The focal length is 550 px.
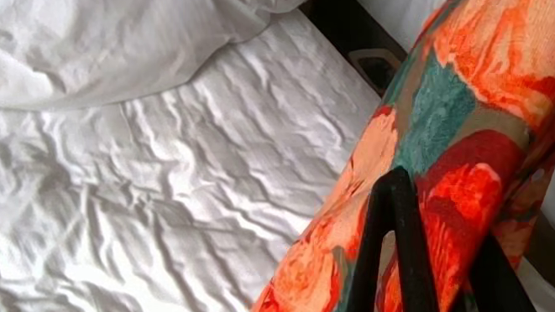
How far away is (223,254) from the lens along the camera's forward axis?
76.4 centimetres

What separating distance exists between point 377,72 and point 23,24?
109.0 cm

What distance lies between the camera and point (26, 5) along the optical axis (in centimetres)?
85.8

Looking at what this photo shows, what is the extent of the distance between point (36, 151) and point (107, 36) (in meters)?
0.204

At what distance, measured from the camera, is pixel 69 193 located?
81.6cm

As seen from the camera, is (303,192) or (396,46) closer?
(303,192)

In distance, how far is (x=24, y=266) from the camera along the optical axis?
2.369 ft

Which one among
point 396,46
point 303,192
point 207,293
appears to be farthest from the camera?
point 396,46

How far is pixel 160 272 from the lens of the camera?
0.734 m

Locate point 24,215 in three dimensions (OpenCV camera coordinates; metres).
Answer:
(-0.331, 0.083, 0.776)

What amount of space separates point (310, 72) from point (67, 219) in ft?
1.753

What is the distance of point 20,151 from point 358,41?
1290mm

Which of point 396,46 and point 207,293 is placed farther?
point 396,46

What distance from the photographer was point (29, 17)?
2.827ft

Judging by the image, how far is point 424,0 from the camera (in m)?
1.600

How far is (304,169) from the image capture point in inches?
35.51

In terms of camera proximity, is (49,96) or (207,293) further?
(49,96)

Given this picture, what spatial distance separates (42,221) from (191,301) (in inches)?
9.14

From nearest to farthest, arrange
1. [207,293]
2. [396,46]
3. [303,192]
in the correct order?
[207,293], [303,192], [396,46]

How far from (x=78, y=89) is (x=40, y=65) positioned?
60mm

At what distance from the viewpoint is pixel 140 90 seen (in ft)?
3.183

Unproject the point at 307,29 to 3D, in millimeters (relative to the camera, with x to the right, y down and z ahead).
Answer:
(71, -276, 1220)

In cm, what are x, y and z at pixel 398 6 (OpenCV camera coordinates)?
(38.4, -47.2, 170.9)
